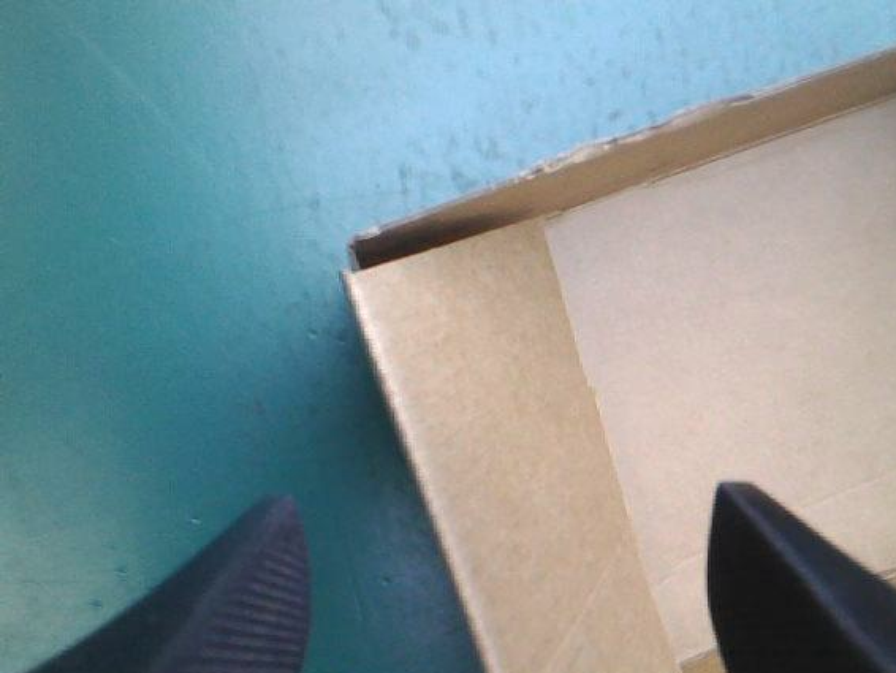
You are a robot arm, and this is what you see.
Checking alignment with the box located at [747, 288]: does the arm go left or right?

Right

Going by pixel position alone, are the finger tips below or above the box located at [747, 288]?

Below

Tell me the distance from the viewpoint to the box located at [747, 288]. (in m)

0.302 m

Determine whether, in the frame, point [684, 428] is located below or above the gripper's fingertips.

Above

